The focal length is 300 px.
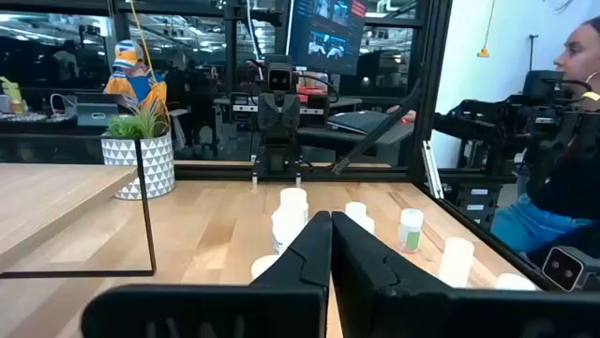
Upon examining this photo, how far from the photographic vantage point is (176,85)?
121.87 inches

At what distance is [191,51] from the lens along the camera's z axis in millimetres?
3031

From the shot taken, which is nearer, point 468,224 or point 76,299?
point 76,299

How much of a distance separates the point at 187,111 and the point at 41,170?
3.059 m

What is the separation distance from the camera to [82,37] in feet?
8.873

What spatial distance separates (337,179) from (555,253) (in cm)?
47.0

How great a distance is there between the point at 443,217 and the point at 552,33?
3.757 m

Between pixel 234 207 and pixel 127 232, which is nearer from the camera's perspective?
pixel 127 232

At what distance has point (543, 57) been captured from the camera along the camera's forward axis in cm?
318.7

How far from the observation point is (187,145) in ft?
10.799

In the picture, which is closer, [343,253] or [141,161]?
[343,253]

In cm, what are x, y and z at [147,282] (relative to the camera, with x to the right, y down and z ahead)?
(-19.7, 13.9, 38.3)

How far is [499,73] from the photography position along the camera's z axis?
3.222 m

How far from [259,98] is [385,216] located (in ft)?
1.093

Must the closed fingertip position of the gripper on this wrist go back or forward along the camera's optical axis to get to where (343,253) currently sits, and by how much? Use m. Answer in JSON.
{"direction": "back", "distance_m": 0.029}

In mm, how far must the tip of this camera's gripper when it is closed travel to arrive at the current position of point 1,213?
260

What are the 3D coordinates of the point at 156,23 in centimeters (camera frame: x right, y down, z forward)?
(-143.9, -145.7, 295.7)

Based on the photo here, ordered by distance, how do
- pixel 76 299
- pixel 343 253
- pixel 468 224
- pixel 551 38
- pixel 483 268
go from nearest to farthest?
1. pixel 343 253
2. pixel 76 299
3. pixel 483 268
4. pixel 468 224
5. pixel 551 38

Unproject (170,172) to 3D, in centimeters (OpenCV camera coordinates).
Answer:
(-29.4, 0.0, 67.3)

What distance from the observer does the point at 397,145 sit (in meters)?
1.005

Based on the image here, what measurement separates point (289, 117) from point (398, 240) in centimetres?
28.3

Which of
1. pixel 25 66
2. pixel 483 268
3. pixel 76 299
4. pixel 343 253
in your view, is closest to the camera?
pixel 343 253

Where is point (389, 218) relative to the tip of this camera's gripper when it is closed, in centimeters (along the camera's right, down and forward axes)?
(15.9, 7.0, 48.0)

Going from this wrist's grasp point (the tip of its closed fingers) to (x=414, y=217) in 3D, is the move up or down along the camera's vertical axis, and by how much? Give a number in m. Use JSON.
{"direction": "down", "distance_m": 0.049}

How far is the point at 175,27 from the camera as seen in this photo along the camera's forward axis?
117.18 inches

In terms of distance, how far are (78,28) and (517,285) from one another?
353.8 cm

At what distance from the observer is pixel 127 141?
1.938 feet
